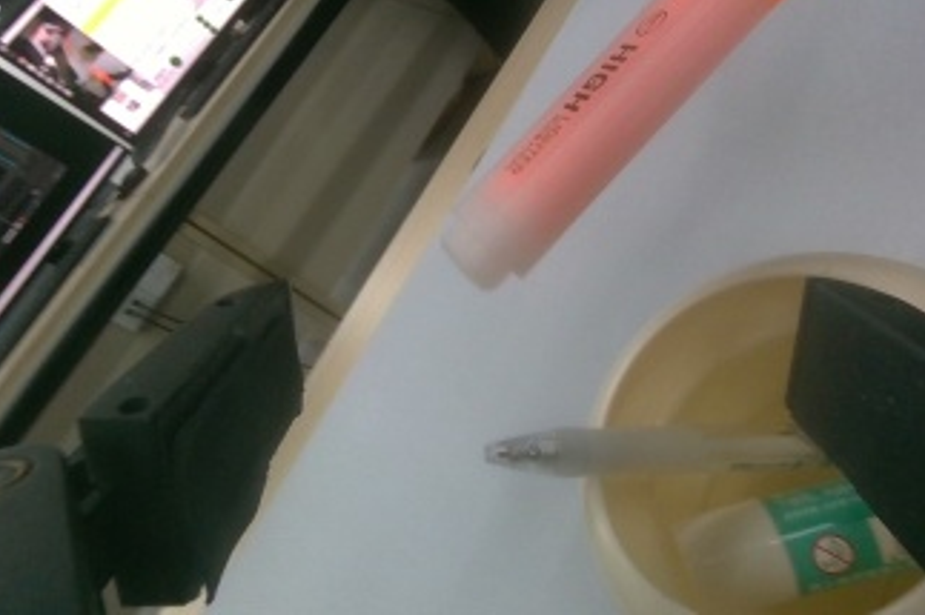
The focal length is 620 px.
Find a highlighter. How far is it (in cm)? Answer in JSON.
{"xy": [608, 101], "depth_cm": 12.5}
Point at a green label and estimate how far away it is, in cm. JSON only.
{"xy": [797, 542], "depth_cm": 15.5}
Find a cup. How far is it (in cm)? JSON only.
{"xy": [740, 278], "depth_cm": 15.6}
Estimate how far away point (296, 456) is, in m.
0.481
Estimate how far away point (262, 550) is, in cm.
40.7
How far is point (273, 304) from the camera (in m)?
0.088
